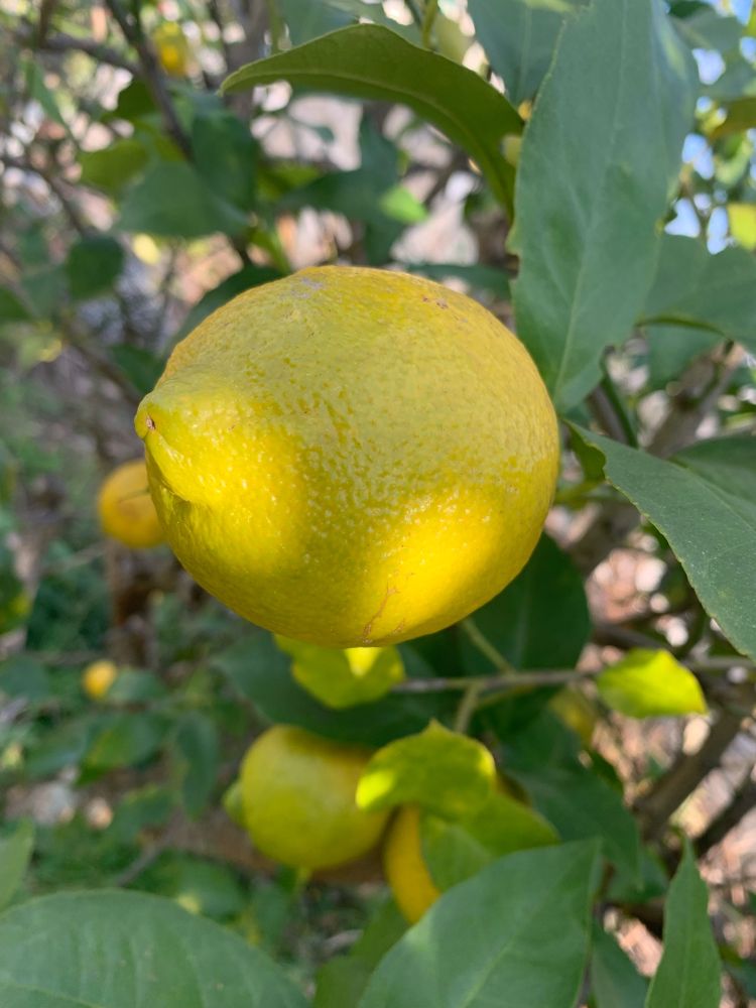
Q: Find the distance between the surface at x=393, y=572 and the ripe lemon at x=351, y=457. In cm, please.
A: 2.5
Q: Depth to the dark green leaf at x=403, y=85, please. In cm, please.
A: 29.2
Q: What depth does the camera see the ripe lemon at x=351, y=457 at in cm?
A: 22.9
Q: What depth does the camera see the surface at x=587, y=220 at in cm?
A: 28.4
Q: Q: distance between the surface at x=587, y=220 and the dark green leaf at x=403, y=85 in cm?
A: 5.5
